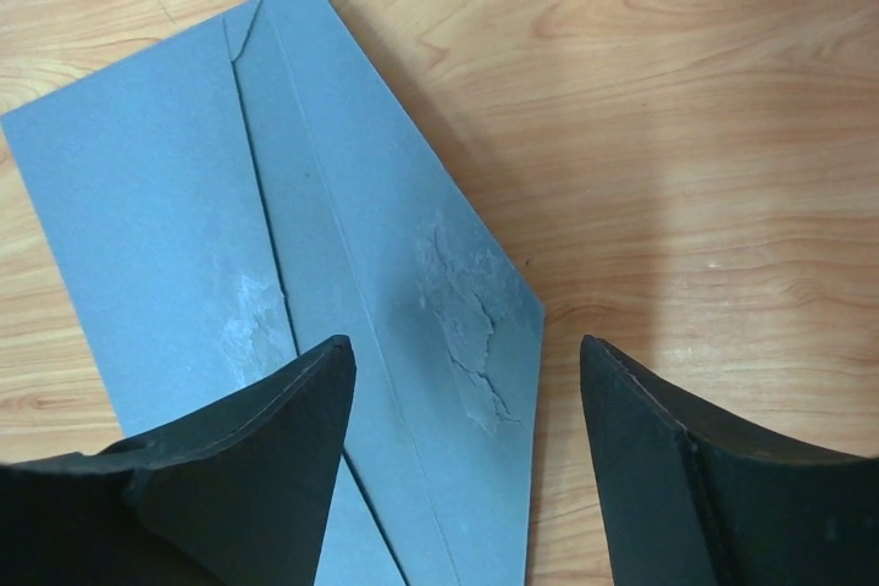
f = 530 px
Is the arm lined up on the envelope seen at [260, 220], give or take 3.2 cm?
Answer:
No.
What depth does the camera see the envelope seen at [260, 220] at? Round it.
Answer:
About 17 cm.
